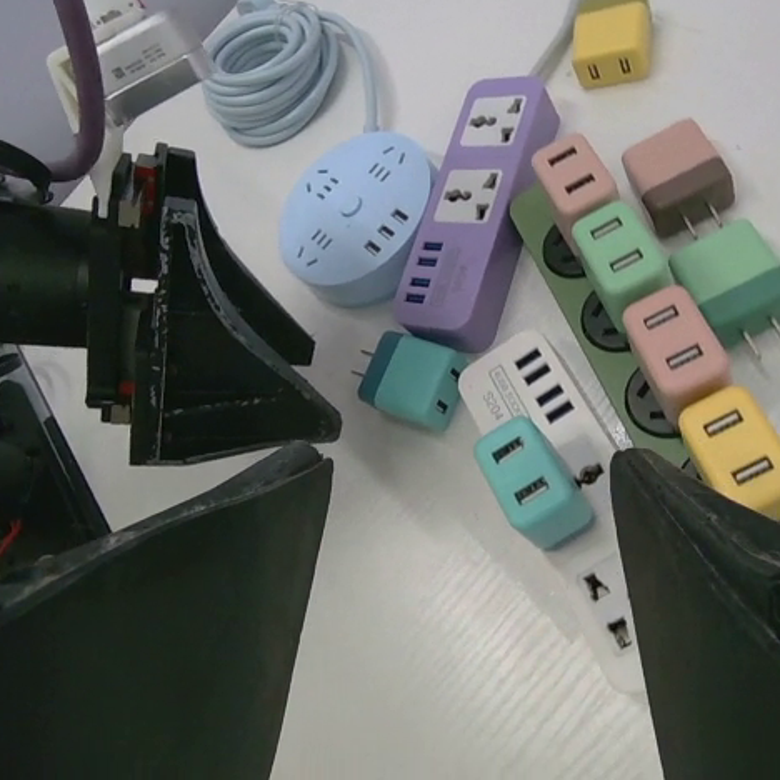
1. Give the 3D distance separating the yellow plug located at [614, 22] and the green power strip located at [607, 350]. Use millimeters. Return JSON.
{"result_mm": 200}
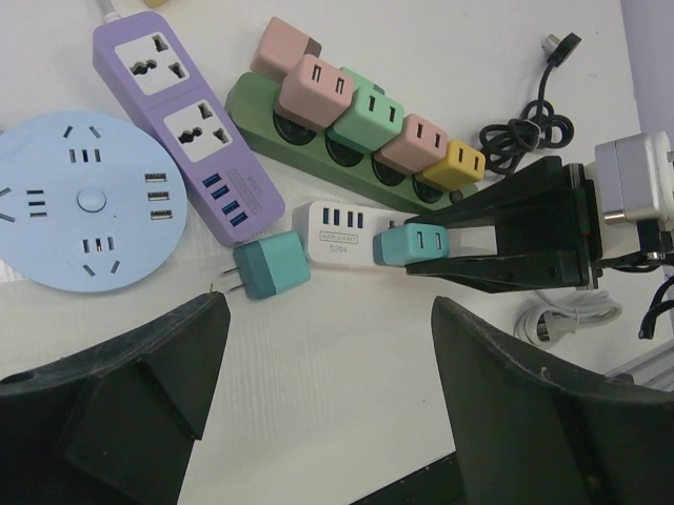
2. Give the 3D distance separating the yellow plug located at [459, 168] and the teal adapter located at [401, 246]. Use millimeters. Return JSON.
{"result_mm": 84}
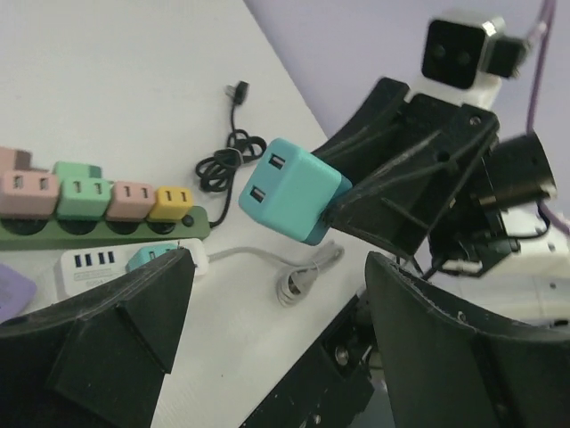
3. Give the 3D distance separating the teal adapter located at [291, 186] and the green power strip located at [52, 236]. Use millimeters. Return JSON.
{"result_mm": 296}
